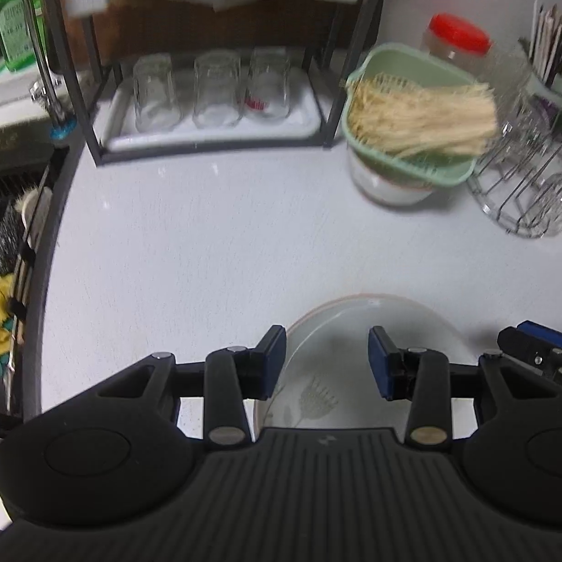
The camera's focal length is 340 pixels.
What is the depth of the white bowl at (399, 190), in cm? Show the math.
Physical size ≈ 8.2 cm
Edge pixels: (348, 167), (419, 201)
Apparent size = sqrt((419 - 348)^2 + (201 - 167)^2) = 79 px
Depth = focal length * physical size / apparent size = 340 * 8.2 / 79 = 35.3 cm
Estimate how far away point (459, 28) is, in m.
0.364
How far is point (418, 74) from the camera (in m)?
0.320
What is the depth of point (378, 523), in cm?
3.9
